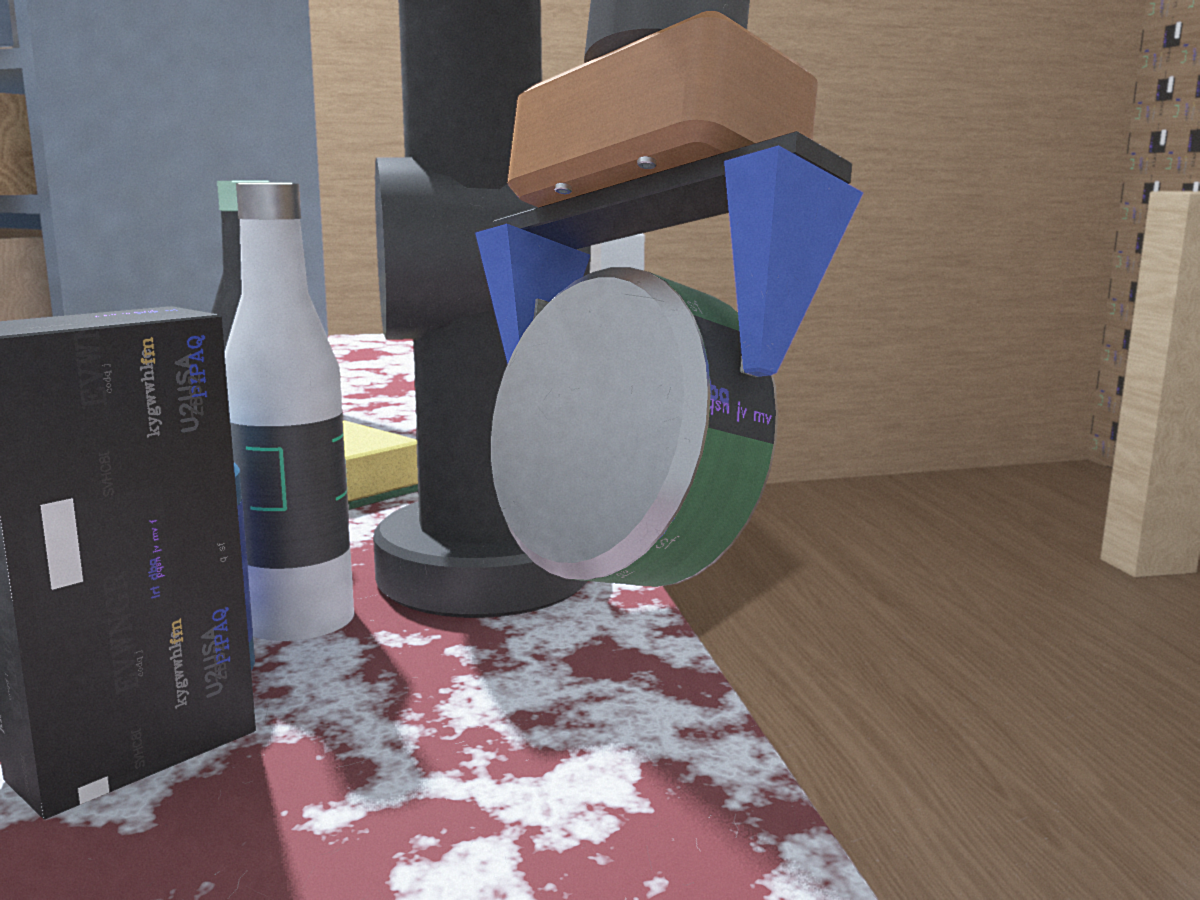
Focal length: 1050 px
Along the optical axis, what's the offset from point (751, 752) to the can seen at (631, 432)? -18.2 cm
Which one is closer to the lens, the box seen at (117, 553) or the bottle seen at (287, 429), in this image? the box
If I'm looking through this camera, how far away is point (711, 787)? 42.0 cm
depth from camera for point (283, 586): 54.1 cm
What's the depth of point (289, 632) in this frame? 54.8 cm
